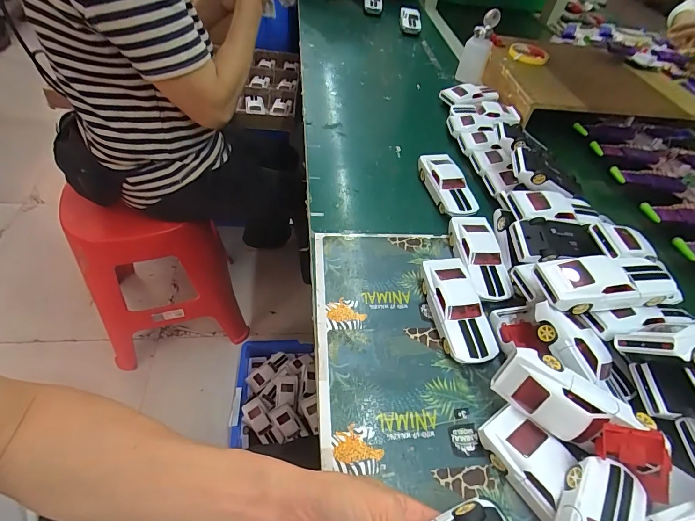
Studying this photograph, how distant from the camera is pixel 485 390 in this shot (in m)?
0.362

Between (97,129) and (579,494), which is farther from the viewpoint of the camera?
(97,129)

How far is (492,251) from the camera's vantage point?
446 millimetres

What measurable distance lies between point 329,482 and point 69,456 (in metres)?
0.190

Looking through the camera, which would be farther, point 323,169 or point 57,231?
point 57,231

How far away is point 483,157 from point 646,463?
1.568ft

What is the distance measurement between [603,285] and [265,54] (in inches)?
56.06

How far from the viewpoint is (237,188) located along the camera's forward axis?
1040 millimetres

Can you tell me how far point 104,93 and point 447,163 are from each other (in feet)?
1.901

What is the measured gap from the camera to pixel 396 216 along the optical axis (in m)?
0.519

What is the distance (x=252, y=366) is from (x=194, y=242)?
428 millimetres

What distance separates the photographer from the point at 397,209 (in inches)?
20.91

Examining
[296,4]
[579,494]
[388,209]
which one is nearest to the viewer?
[579,494]

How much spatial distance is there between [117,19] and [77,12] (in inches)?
2.33

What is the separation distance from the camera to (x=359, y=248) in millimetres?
478

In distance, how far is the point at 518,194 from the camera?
0.461m

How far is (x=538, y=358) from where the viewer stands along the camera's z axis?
12.08 inches

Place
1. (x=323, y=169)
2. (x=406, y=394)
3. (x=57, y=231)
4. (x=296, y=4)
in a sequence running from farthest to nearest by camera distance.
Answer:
(x=57, y=231) → (x=296, y=4) → (x=323, y=169) → (x=406, y=394)

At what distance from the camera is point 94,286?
34.74 inches

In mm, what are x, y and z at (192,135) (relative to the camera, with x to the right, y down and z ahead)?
(-300, -241, 722)

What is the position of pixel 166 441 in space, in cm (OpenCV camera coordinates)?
(-14.0, 14.1, 28.1)

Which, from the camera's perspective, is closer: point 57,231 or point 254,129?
point 254,129

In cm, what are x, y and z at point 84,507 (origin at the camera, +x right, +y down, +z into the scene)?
(-18.9, 17.8, 26.1)
